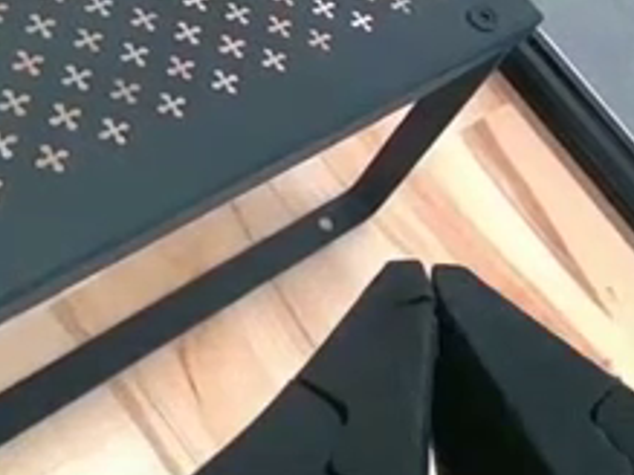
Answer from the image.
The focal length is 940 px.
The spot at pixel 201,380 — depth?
0.333 meters.
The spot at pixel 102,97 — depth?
0.207 meters.
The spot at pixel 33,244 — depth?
0.187 meters.
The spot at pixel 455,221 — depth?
0.409 meters.
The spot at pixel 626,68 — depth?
1.799 meters.
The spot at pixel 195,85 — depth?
0.217 meters.
